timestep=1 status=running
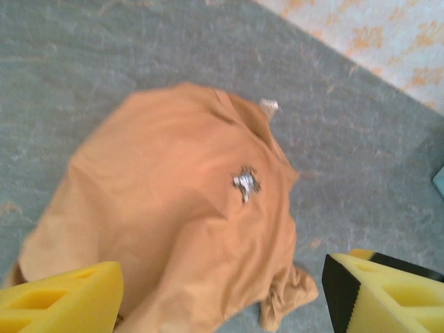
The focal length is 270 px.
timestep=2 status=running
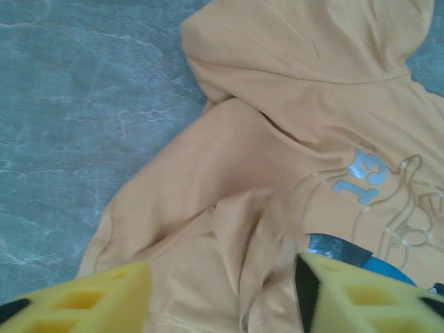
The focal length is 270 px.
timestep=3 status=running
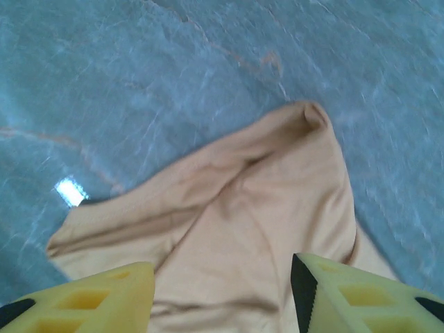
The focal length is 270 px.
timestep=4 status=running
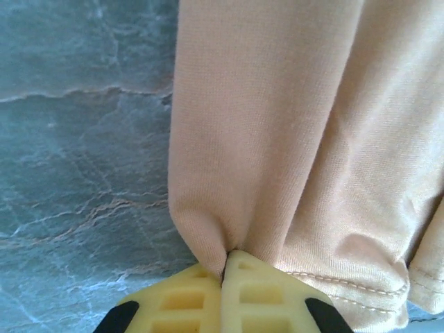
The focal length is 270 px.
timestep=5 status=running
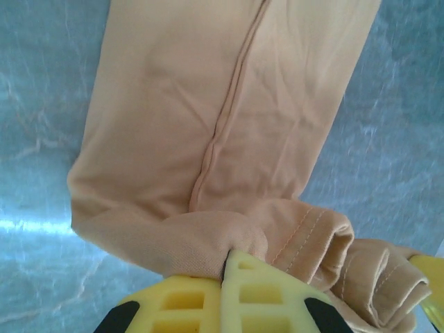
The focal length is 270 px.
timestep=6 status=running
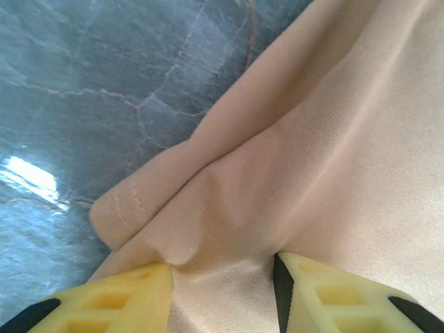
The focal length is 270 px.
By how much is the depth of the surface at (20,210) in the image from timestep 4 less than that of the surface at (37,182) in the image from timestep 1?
8.8 inches
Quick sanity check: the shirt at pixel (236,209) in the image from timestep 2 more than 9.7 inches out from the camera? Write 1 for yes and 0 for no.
0
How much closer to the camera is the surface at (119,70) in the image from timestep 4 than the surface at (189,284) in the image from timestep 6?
1.3 inches
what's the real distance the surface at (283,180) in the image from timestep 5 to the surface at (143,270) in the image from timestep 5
~6.0 inches
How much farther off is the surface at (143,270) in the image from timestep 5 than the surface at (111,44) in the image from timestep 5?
~2.4 inches
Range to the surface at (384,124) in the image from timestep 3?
~8.7 inches
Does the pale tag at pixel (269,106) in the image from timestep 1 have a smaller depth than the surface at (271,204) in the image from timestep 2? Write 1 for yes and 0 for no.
0
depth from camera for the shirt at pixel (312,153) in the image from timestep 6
~3.2 inches
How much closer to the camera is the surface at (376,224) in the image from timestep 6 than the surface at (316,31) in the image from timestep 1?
14.8 inches
